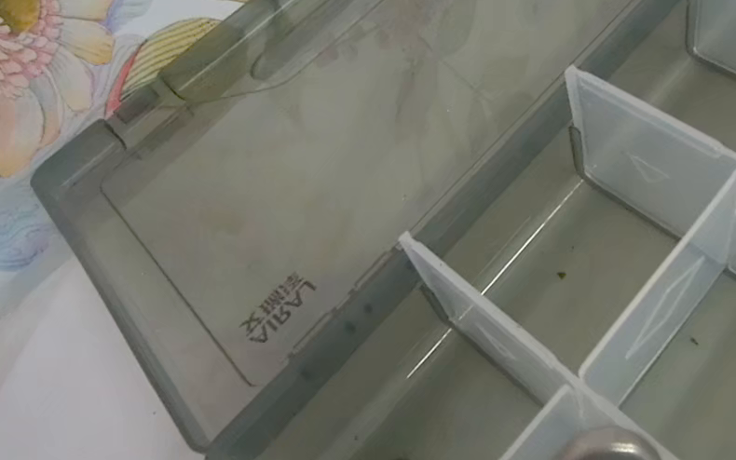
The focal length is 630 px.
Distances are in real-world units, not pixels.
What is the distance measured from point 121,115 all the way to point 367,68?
11.9cm

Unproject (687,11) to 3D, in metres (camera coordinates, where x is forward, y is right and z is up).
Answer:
(0.219, 0.122, 0.080)

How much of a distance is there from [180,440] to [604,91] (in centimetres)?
18.3

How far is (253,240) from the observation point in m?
0.274

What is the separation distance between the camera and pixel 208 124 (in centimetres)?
32.7

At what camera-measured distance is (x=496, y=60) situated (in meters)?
0.279

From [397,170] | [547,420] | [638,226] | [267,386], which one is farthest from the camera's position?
[397,170]

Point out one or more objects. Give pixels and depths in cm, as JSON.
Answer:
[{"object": "containers", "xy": [270, 446], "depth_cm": 19.1}, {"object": "lid", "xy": [328, 108], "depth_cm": 30.3}]

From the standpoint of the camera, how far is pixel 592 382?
14.7 centimetres

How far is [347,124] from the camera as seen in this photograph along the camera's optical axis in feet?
0.963

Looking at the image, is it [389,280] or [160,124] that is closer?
[389,280]

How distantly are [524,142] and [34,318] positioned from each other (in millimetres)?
216

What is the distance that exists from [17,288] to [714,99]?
12.72 inches

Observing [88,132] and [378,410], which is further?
[88,132]

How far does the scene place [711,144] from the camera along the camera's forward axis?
0.502ft

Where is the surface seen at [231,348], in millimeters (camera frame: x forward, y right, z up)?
(231, -42, -37)

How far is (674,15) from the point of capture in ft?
0.708

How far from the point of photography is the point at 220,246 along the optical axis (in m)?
0.277
